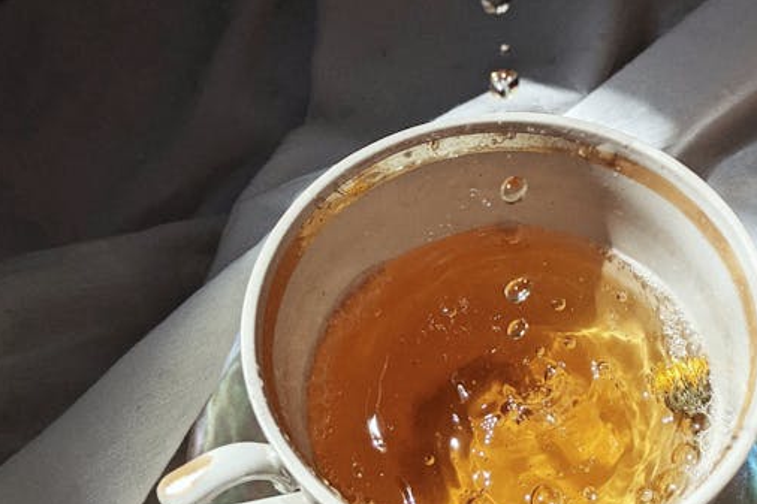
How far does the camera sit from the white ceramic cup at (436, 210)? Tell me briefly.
47 cm or so.
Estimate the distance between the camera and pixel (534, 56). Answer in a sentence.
It's roughly 56 cm from the lens.
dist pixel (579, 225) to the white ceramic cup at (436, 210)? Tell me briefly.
Roughly 3 cm.
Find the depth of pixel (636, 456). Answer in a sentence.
It's 46 cm away.
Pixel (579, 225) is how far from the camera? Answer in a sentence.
I'd estimate 47 cm.
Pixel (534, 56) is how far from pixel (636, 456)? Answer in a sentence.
I get 14 cm.
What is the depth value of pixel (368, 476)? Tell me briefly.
About 45 cm.
